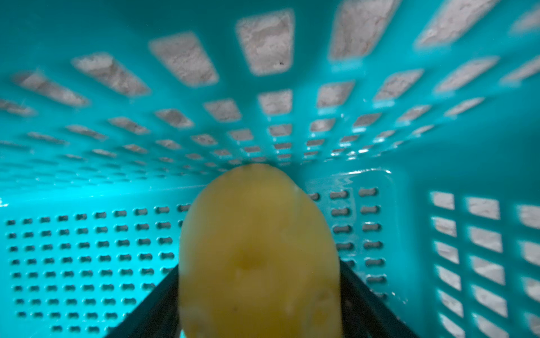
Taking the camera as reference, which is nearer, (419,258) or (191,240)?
(191,240)

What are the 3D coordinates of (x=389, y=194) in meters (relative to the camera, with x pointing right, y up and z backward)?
(0.069, -0.015, -0.101)

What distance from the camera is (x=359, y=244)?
10.4 cm

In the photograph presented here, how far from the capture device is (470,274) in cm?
7.3

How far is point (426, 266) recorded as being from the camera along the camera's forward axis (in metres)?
0.092

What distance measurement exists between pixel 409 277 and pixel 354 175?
0.186 feet

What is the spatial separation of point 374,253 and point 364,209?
0.023 meters

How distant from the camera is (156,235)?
121 mm

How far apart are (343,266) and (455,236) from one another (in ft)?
0.150

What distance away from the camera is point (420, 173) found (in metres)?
0.088

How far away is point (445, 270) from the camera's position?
0.083 m

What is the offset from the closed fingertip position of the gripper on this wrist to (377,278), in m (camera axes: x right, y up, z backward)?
(0.066, -0.009, -0.010)

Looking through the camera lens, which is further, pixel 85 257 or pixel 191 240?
pixel 85 257

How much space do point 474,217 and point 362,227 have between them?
4.4 centimetres

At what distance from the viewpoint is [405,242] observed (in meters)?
0.099

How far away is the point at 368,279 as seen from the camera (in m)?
0.105

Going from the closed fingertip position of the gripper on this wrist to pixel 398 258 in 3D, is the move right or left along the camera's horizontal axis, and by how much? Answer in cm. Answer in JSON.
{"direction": "right", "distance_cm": 7.5}

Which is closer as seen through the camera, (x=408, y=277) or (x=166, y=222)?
(x=408, y=277)

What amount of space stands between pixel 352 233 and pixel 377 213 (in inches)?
0.65

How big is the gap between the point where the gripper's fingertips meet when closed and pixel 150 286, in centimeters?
8.0

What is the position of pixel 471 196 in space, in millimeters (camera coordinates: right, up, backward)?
(78, -11, -70)

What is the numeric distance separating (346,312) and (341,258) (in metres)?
0.030

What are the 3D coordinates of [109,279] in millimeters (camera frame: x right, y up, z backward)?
(-102, -73, -127)

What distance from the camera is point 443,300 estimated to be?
8.5 centimetres

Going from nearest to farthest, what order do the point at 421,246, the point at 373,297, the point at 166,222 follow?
1. the point at 373,297
2. the point at 421,246
3. the point at 166,222

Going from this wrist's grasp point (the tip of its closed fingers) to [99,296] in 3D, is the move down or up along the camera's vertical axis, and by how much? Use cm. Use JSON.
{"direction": "down", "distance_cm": 3.4}

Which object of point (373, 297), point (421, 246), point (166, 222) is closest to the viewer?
point (373, 297)
